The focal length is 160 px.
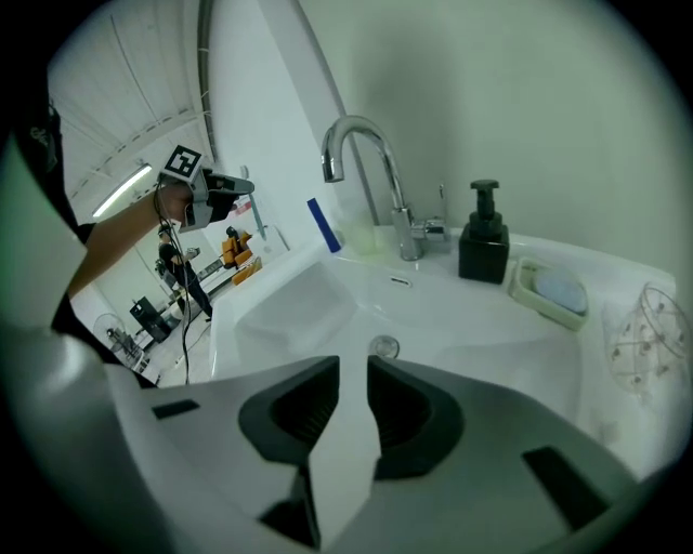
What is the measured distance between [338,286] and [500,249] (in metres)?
0.408

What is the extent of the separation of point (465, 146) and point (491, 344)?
40.6cm

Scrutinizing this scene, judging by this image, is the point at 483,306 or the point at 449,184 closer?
the point at 483,306

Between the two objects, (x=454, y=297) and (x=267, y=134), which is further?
(x=267, y=134)

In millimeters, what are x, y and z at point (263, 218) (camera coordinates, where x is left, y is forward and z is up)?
(744, 1251, 476)

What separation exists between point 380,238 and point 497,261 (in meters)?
0.275

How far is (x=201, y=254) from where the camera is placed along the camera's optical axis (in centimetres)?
306.8

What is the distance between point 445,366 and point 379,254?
0.888 ft

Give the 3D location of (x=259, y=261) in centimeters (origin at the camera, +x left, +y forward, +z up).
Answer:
(77.3, 126.6, 10.7)

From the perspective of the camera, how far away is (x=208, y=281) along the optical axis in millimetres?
3141

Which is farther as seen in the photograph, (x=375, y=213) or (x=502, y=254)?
(x=375, y=213)

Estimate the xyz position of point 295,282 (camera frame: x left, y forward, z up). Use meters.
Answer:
(0.172, 0.482, -0.027)

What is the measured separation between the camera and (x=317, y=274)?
0.509 m

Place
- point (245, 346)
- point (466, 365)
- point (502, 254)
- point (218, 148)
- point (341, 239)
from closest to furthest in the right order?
point (502, 254) → point (466, 365) → point (245, 346) → point (341, 239) → point (218, 148)

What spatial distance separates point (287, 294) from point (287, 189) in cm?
56.4

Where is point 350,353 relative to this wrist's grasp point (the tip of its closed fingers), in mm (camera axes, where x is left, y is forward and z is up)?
(-4, 249, -130)

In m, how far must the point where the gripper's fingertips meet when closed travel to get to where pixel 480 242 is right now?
0.213

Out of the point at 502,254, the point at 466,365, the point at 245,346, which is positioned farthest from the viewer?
the point at 245,346

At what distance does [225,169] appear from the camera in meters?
1.998

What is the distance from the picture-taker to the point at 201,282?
10.385 ft

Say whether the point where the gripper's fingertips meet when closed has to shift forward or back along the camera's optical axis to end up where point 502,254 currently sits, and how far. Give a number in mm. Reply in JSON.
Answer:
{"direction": "forward", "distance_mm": 59}

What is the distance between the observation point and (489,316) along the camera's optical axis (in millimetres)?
194

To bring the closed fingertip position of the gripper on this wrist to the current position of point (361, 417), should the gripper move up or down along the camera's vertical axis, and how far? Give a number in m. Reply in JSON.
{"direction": "down", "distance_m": 0.201}

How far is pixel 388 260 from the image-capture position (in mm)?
351

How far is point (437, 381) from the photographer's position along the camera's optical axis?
0.215ft

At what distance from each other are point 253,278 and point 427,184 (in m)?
0.658

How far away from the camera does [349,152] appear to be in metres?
0.448
